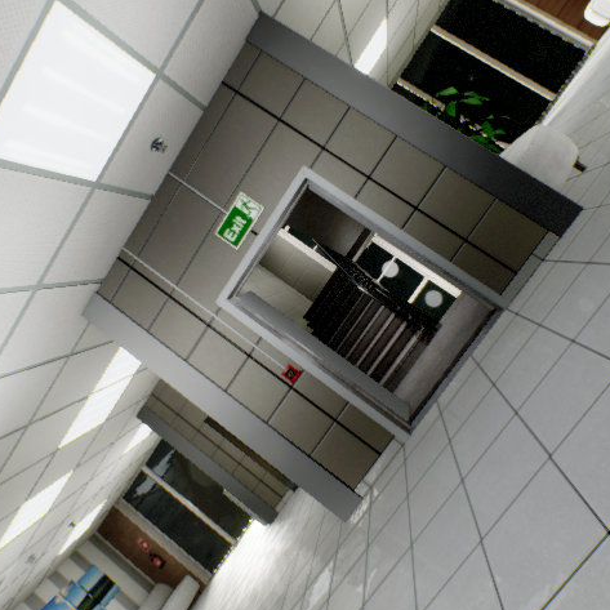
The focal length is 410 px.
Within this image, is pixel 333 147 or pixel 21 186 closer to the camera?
pixel 21 186

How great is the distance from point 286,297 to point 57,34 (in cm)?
708

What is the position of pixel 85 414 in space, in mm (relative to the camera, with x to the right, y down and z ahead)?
(-3121, 1522, 6142)

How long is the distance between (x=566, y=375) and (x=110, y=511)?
1309 centimetres

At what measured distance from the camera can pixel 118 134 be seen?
3084 mm

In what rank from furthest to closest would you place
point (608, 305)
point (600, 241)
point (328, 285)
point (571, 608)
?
point (328, 285), point (600, 241), point (608, 305), point (571, 608)

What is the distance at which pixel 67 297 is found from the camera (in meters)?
3.92

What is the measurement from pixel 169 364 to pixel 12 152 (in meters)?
2.32

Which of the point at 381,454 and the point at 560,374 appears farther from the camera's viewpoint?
the point at 381,454

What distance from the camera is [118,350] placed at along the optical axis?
5.70 m

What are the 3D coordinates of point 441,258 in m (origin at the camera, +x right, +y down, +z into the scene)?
(1.19, -0.42, 3.53)

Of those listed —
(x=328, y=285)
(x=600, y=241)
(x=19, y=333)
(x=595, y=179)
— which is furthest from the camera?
(x=328, y=285)

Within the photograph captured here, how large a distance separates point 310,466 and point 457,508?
1890mm

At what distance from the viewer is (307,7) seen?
4.13 metres

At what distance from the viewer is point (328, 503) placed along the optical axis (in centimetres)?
403

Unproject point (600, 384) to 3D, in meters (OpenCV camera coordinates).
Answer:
(1.30, 0.34, 1.83)

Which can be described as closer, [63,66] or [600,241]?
[63,66]

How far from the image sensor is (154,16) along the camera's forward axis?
8.65ft

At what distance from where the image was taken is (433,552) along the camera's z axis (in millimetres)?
2296

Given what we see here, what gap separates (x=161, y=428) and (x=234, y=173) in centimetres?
612

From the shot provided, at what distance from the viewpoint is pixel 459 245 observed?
351cm

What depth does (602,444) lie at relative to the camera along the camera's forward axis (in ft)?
5.33

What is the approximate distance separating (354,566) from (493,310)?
238 centimetres
